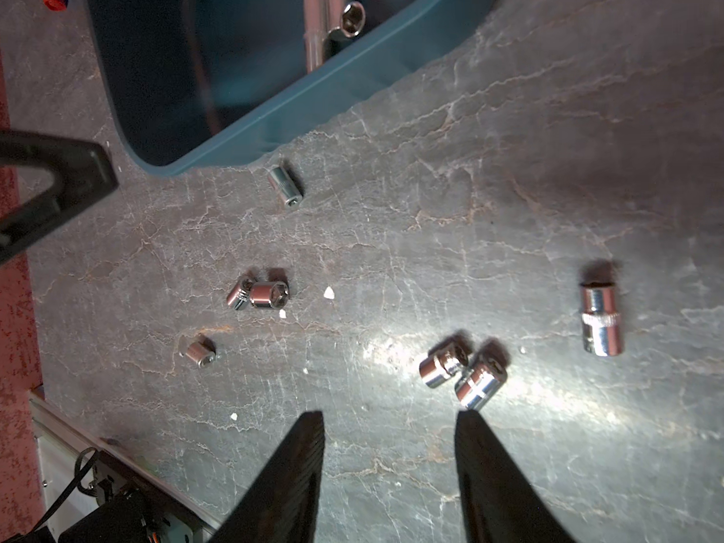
the long chrome cylindrical socket at x=600, y=316 distance from fingertips: 11.2 cm.
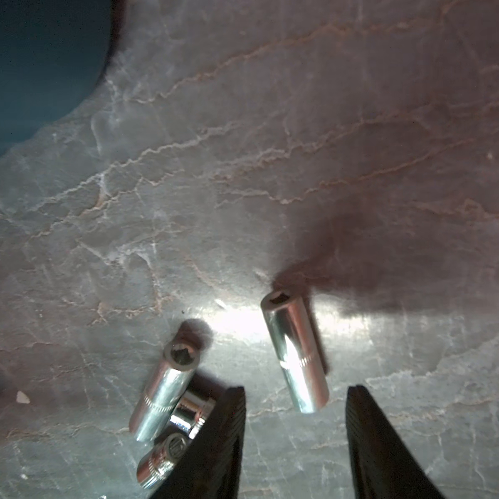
the long chrome cylindrical socket at x=286, y=317 distance from fingertips: 2.8 cm.
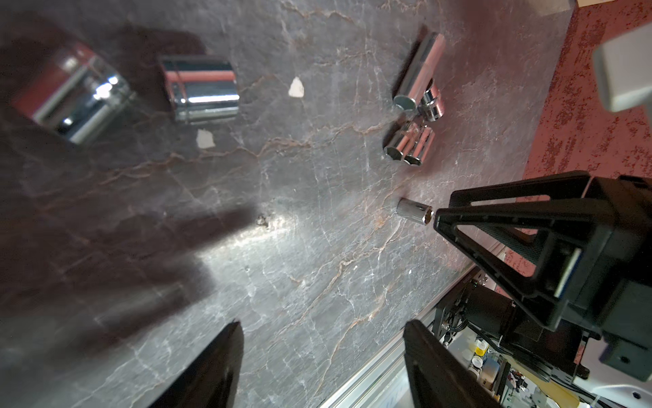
the long silver socket at x=426, y=58 distance from fingertips: 16.6 cm.
